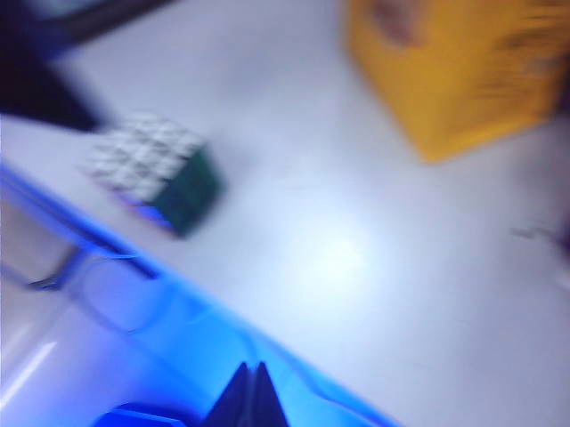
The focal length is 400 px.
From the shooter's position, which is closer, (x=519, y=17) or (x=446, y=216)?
(x=519, y=17)

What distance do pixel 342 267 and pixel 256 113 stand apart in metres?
0.160

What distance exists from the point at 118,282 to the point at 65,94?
1.062m

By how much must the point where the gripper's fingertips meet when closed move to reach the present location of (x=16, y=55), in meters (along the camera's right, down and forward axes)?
(-0.089, -0.093, 0.049)

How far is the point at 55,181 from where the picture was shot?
34.3 cm

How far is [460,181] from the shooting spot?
301 mm

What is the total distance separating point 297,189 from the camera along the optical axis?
0.313 meters

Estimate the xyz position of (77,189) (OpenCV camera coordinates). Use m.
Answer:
(-0.175, -0.018, 0.336)

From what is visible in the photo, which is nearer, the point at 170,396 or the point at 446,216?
the point at 446,216

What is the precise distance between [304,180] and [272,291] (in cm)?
9.2

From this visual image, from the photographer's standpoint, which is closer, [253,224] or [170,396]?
[253,224]

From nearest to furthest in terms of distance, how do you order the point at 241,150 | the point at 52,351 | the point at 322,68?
the point at 241,150
the point at 322,68
the point at 52,351

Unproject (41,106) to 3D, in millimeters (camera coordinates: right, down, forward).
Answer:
(-97, -42, 159)

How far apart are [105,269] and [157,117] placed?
3.250ft

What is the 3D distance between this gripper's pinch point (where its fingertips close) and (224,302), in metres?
0.185

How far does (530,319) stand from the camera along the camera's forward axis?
0.819ft

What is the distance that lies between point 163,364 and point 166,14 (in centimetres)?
83.0

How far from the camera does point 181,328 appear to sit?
3.387 ft

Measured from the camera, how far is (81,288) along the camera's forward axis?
3.711ft

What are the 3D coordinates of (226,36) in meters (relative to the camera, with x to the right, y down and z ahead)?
(-0.064, -0.177, 0.408)

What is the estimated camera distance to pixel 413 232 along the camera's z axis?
0.936ft

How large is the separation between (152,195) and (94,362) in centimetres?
95.4

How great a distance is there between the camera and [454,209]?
29.0 cm

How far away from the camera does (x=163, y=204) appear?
0.263 meters

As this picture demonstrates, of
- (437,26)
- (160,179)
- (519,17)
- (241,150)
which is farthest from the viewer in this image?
(241,150)

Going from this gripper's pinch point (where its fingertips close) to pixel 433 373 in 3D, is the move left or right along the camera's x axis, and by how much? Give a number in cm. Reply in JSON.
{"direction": "right", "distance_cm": 9.4}

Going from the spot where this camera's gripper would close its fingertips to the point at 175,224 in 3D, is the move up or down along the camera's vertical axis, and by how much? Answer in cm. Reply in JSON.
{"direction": "up", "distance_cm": 2.8}
